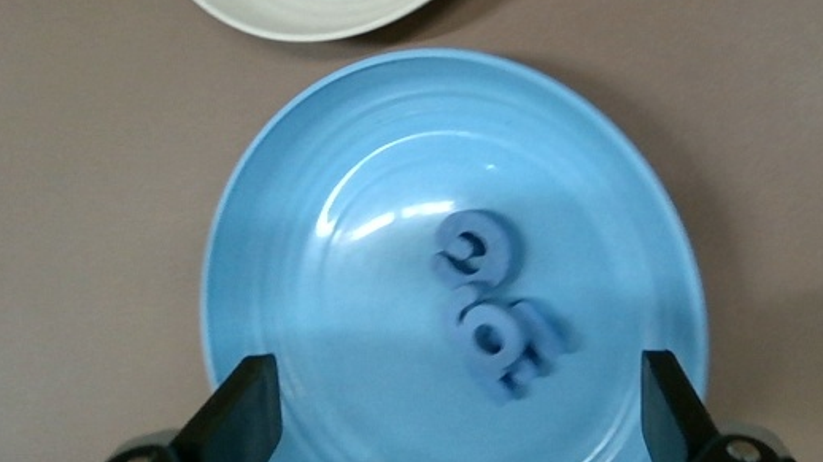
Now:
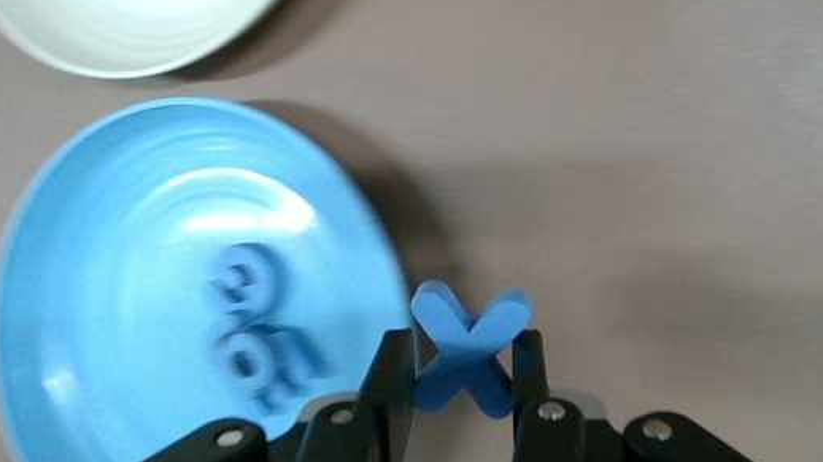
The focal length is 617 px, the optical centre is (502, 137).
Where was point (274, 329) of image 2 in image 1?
[514, 300]
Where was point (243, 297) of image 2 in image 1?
[477, 268]
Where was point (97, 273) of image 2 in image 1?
[303, 257]
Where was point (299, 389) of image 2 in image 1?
[546, 366]
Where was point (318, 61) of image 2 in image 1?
[539, 6]
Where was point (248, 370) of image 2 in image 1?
[493, 346]
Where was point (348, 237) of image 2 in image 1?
[601, 189]
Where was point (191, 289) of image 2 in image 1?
[416, 263]
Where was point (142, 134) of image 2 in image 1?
[353, 100]
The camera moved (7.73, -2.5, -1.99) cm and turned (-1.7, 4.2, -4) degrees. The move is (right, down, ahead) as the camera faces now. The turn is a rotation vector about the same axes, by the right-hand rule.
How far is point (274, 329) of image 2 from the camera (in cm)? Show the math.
In image 1: (514, 300)
Lens distortion: small
With the camera's turn undone = (514, 300) rotated by (1.7, -4.2, 4) degrees = (458, 280)
Shift in x = 458 - 274 = 184 px
Pixels from centre = 458 - 502 = -44 px
Depth = (focal length · move right - pixels from centre · move ahead) / shift = (617 · 7.73 - (-44) · (-1.99)) / 184 = (4769.41 - 87.56) / 184 = 4681.85 / 184 = 25.4 cm
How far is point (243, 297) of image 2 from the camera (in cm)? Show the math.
In image 1: (477, 268)
Lens distortion: small
With the camera's turn undone = (477, 268) rotated by (1.7, -4.2, 4) degrees = (423, 246)
Shift in x = 423 - 243 = 180 px
Pixels from centre = 423 - 502 = -79 px
Depth = (focal length · move right - pixels from centre · move ahead) / shift = (617 · 7.73 - (-79) · (-1.99)) / 180 = (4769.41 - 157.21) / 180 = 4612.2 / 180 = 25.6 cm
